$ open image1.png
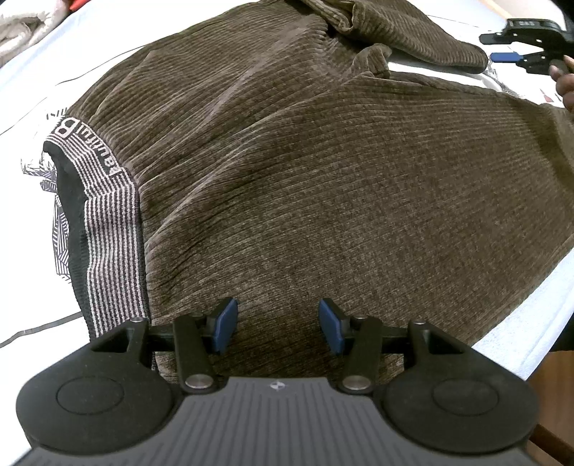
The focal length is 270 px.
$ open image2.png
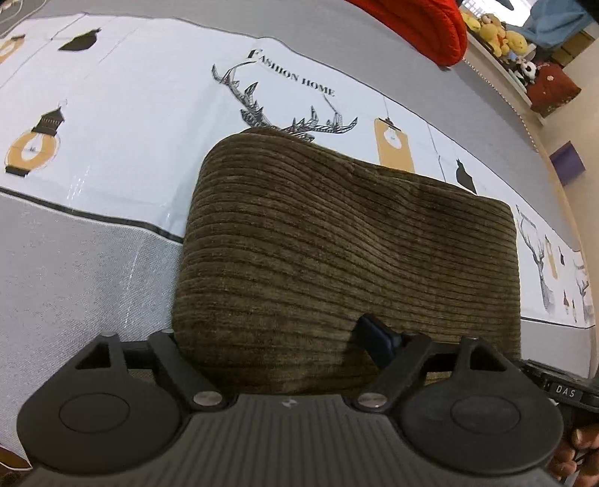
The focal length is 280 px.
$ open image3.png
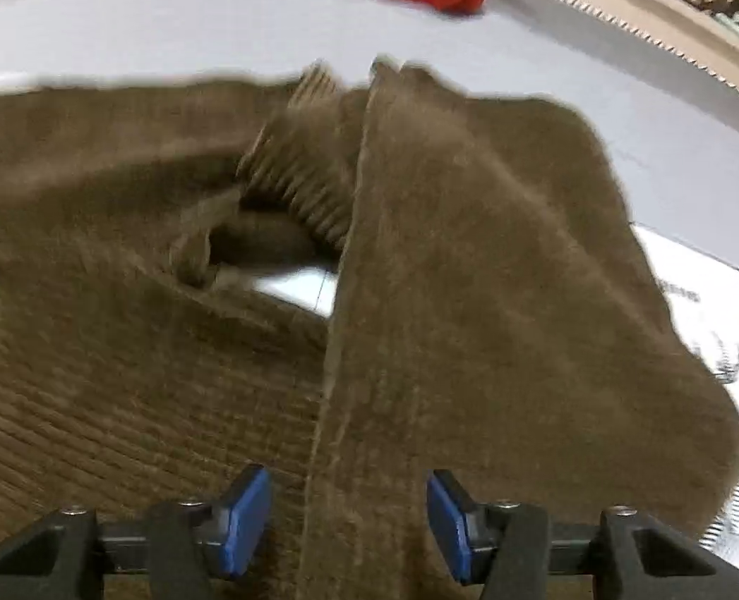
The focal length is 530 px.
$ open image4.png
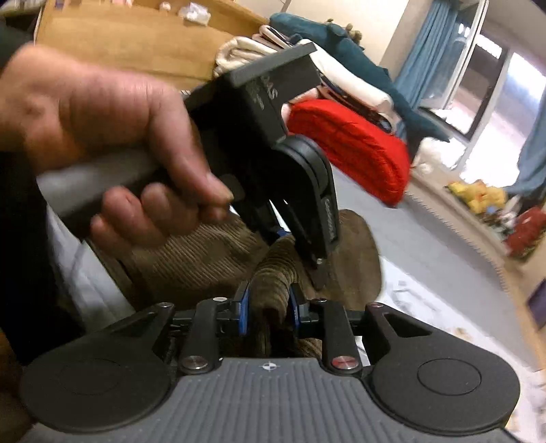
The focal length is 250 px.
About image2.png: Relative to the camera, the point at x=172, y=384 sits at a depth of 0.067 meters.
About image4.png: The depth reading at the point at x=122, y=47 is 0.806 meters.
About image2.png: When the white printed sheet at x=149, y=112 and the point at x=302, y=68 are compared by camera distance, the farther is the point at x=302, y=68.
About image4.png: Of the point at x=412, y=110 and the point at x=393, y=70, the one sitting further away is the point at x=393, y=70.
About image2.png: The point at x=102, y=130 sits 0.186 meters from the camera.
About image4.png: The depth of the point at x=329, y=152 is 1.021 meters.
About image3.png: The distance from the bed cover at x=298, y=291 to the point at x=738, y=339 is 0.354 meters.
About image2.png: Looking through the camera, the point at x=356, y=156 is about 0.292 meters away.
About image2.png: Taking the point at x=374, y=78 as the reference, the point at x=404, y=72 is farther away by 0.076 meters.
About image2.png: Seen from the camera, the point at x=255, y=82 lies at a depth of 0.275 meters.
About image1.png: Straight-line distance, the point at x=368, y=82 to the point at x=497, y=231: 0.178 meters.
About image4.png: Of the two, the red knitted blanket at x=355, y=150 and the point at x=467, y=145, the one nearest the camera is the red knitted blanket at x=355, y=150.
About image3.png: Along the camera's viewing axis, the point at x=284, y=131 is 0.273 meters out.
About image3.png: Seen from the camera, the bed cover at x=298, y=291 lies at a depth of 0.259 meters.
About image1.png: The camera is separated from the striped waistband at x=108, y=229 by 0.153 meters.
